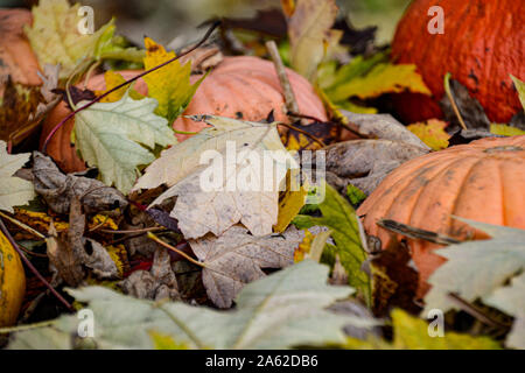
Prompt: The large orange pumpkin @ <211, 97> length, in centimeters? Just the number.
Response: 22.0

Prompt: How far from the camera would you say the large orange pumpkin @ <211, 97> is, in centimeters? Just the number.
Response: 61.8

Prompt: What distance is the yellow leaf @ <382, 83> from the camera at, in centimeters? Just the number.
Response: 71.0

